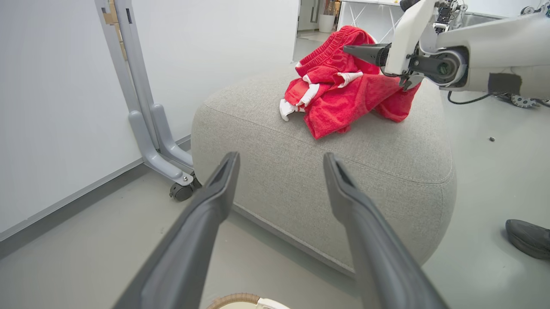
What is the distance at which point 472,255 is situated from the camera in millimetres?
552

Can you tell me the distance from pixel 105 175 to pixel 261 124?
20.49 inches

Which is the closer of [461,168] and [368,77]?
[368,77]

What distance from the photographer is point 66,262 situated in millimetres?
461

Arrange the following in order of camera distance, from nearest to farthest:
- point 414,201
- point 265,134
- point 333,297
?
point 414,201 < point 265,134 < point 333,297

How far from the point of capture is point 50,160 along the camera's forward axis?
468 mm

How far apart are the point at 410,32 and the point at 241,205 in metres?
0.439

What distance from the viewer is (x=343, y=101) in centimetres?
35.3

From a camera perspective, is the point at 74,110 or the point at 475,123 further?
the point at 475,123

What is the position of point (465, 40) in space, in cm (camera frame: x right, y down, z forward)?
(22.0, -12.5, 23.3)

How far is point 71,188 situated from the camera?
526mm

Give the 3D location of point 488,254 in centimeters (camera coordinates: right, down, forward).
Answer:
(59.9, 30.2, 55.7)

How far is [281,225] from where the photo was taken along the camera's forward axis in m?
0.449

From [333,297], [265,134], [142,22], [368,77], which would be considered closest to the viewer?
[368,77]

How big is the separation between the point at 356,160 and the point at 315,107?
10.9 cm

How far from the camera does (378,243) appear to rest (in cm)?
6.2

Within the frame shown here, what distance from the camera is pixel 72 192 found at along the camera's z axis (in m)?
0.531

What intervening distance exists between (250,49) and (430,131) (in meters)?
0.823

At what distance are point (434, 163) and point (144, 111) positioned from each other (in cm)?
73.3

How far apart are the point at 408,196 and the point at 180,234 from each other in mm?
332

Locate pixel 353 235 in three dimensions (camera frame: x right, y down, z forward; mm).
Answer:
(28, 31, 75)

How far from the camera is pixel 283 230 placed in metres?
0.453

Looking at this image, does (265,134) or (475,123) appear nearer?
(265,134)
